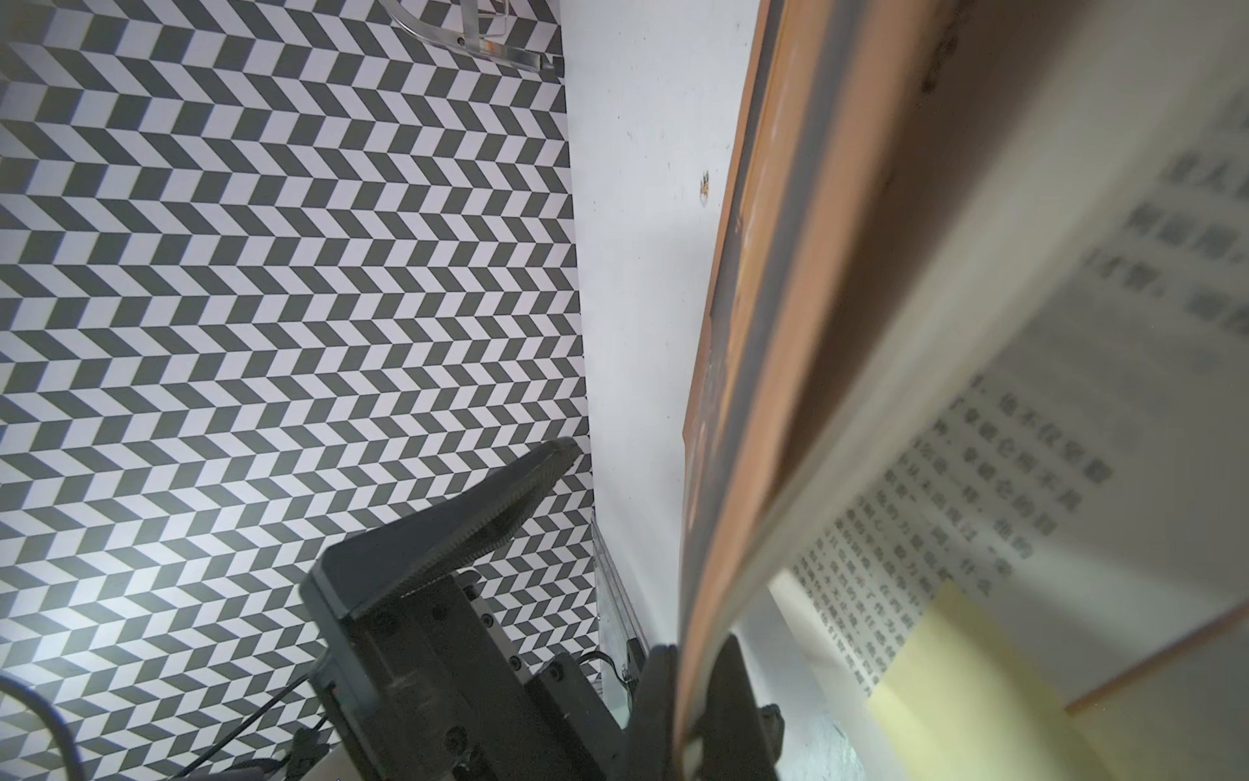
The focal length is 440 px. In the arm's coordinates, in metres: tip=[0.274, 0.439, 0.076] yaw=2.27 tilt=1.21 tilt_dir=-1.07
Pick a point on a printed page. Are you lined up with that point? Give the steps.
Printed page: at (1013, 474)
Spot straight below the gripper: (880, 580)
Offset right in the picture ≈ 0.024 m
Offset up in the picture ≈ 0.039 m
Picture right, in the arm's axes = (cos(yaw), sin(yaw)) = (cos(2.27), sin(2.27)) = (-0.644, 0.765)
Picture up, in the arm's axes = (-sin(yaw), cos(yaw)) = (-0.765, -0.644)
Move = offset right × picture right + offset up × picture up = 0.024 × (-0.644, 0.765) + 0.039 × (-0.765, -0.644) = (-0.045, -0.007) m
Goal = tip + move = (0.274, 0.439) + (-0.045, -0.007) = (0.229, 0.432) m
Length of the move = √((-0.045)² + (-0.007)²) = 0.046 m
Lined up (within 0.02 m)? 0.046 ≥ 0.02, so no
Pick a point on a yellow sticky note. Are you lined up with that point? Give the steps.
Yellow sticky note: at (960, 662)
Spot straight below the gripper: (880, 580)
Offset right in the picture ≈ 0.024 m
Offset up in the picture ≈ -0.002 m
Picture right, in the arm's axes = (cos(yaw), sin(yaw)) = (cos(2.27), sin(2.27)) = (-0.644, 0.765)
Picture up, in the arm's axes = (-sin(yaw), cos(yaw)) = (-0.765, -0.644)
Move = offset right × picture right + offset up × picture up = 0.024 × (-0.644, 0.765) + (-0.002) × (-0.765, -0.644) = (-0.014, 0.020) m
Goal = tip + move = (0.274, 0.439) + (-0.014, 0.020) = (0.260, 0.459) m
Length of the move = √((-0.014)² + 0.020²) = 0.024 m
Lined up (within 0.02 m)? 0.024 ≥ 0.02, so no
